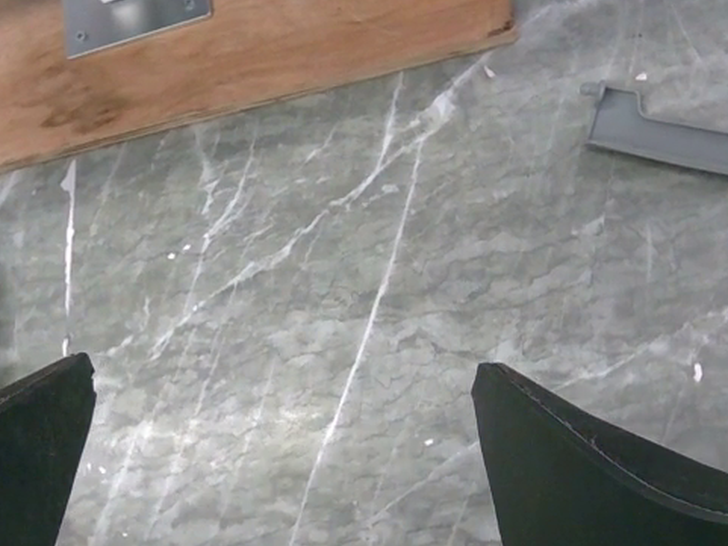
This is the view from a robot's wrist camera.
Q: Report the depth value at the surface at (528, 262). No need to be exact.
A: The camera sees the surface at (528, 262) at a depth of 34 cm.
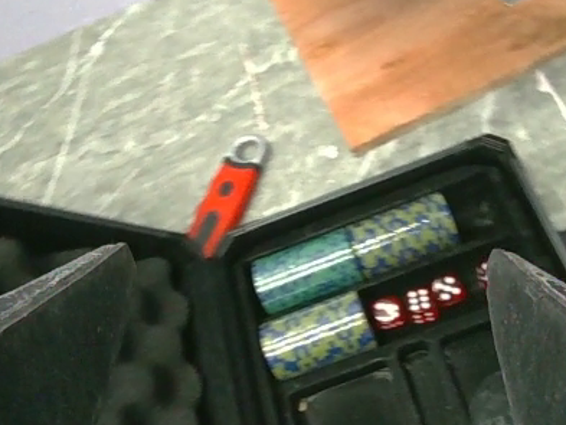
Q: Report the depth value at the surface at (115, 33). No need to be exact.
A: The camera sees the surface at (115, 33) at a depth of 65 cm.
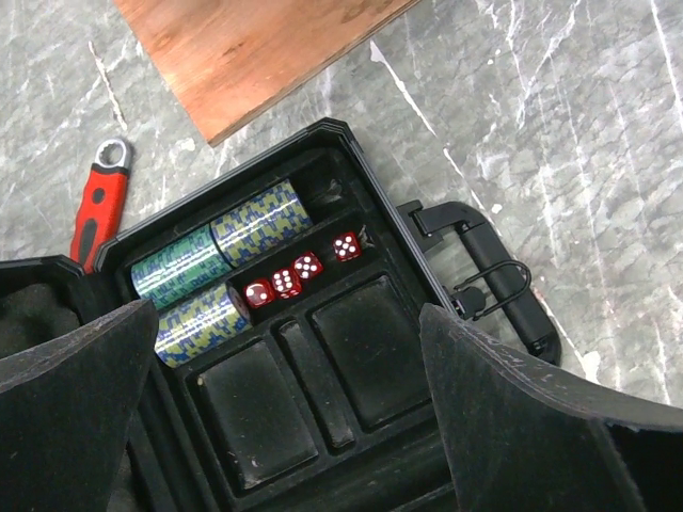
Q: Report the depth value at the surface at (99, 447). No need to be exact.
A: The camera sees the surface at (99, 447) at a depth of 11 cm.
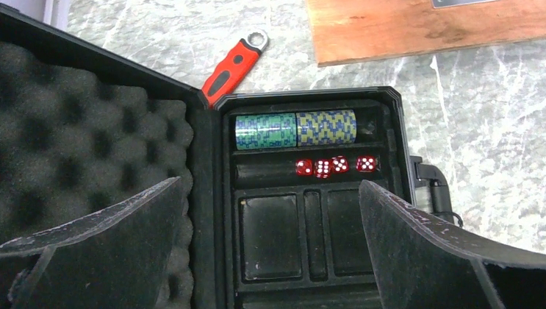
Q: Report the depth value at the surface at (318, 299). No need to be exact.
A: The camera sees the surface at (318, 299) at a depth of 35 cm.
